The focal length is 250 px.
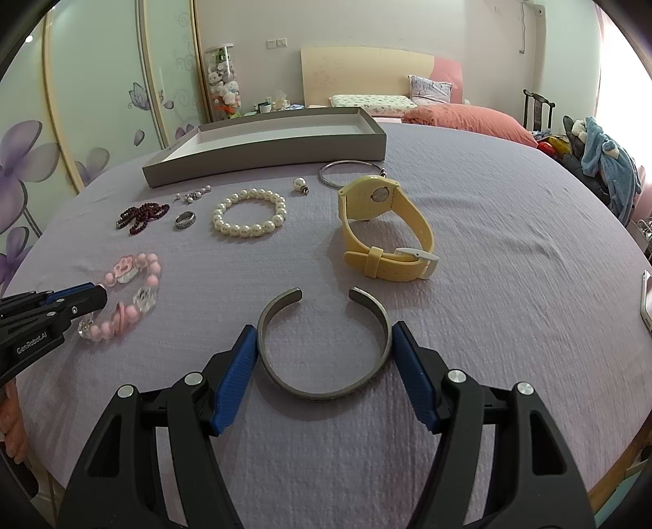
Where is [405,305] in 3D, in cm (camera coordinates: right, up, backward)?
(4.6, -2.3, -14.0)

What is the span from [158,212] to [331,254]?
21.0cm

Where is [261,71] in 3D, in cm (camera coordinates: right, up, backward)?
(-56.3, 168.2, -165.7)

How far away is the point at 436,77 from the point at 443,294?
97.43 inches

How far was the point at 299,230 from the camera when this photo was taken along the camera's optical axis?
19.2 cm

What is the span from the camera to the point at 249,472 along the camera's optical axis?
7.8 cm

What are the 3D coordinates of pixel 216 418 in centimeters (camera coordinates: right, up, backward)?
(-3.4, -4.7, -6.1)

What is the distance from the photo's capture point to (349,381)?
0.110m

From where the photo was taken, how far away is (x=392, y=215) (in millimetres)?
202

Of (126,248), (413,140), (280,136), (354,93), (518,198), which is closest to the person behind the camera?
(126,248)

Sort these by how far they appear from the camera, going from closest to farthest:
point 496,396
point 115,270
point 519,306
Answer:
point 496,396 → point 519,306 → point 115,270

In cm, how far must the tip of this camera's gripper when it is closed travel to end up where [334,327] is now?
0.6

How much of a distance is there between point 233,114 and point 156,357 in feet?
7.354

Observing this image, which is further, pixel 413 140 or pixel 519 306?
pixel 413 140

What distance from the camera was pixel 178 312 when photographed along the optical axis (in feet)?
0.463

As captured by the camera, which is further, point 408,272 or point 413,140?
point 413,140

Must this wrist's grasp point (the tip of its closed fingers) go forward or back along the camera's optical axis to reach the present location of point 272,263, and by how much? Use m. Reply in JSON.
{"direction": "forward", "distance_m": 0.039}

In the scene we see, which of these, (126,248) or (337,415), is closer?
(337,415)

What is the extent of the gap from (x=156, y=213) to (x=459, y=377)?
0.997 ft

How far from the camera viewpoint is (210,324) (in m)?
0.135

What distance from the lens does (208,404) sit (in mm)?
65

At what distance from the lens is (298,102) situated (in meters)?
1.907

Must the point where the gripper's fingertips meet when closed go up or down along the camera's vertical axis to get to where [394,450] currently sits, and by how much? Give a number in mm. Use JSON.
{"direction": "down", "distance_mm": 44}

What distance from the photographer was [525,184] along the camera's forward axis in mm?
258

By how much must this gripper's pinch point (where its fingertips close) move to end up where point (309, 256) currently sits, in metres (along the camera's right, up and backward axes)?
(-0.012, 0.042, -0.043)

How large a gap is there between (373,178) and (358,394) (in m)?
0.137

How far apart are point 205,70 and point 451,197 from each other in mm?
2361
